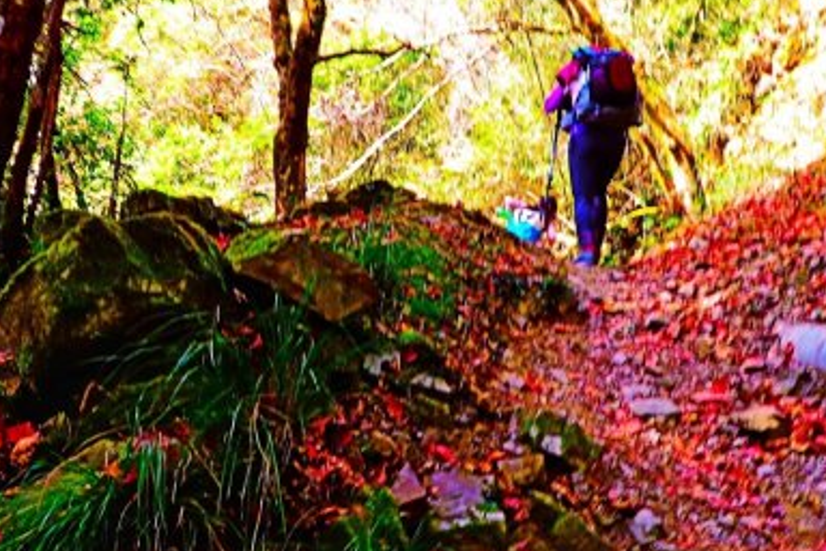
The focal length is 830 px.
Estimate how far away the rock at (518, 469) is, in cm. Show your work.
Edge pixels: (496, 469), (545, 469)
Real size ≈ 23.3 cm
Apparent size = 545 - 496 = 49 px
Depth = focal length × real size / apparent size = 830 × 23.3 / 49 = 394.7 cm
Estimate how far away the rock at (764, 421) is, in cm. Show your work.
Edge pixels: (734, 419), (787, 421)
Real size ≈ 31.6 cm
Apparent size = √((787 - 734)² + (421 - 419)²) = 53 px
Depth = focal length × real size / apparent size = 830 × 31.6 / 53 = 494.9 cm
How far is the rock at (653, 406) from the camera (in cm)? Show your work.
Edge pixels: (628, 407), (679, 407)
Real size ≈ 32.4 cm
Apparent size = 679 - 628 = 51 px
Depth = focal length × real size / apparent size = 830 × 32.4 / 51 = 527.3 cm
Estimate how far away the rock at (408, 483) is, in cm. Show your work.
Edge pixels: (404, 463), (423, 499)
Real size ≈ 17.7 cm
Apparent size = √((423 - 404)² + (499 - 463)²) = 41 px
Depth = focal length × real size / apparent size = 830 × 17.7 / 41 = 358.3 cm
